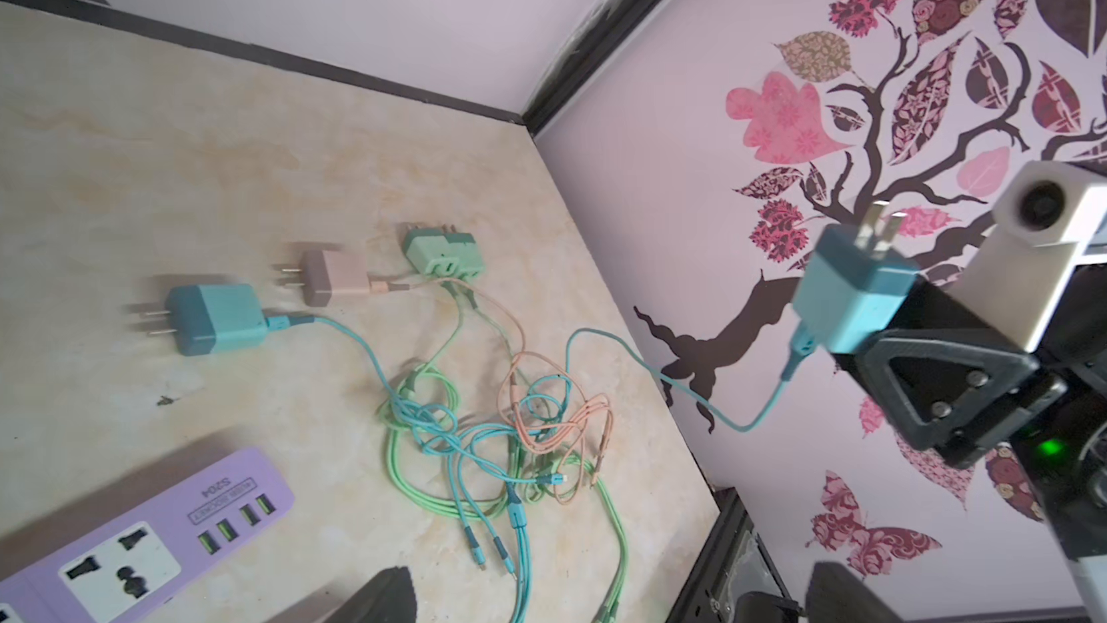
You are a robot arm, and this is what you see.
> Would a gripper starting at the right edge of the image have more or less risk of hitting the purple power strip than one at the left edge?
Less.
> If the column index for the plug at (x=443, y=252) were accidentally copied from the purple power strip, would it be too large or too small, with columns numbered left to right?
Too small.
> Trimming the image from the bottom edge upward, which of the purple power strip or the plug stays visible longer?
The plug.
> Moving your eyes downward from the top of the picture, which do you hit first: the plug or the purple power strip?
The plug.
